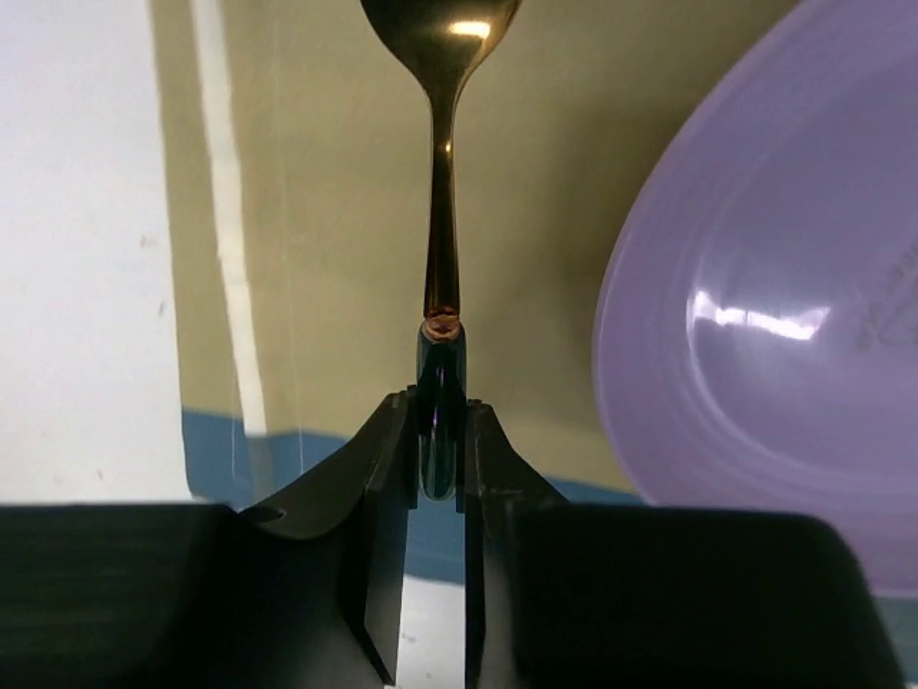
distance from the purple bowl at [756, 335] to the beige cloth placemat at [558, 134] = 0.084 m
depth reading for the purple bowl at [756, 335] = 0.166 m
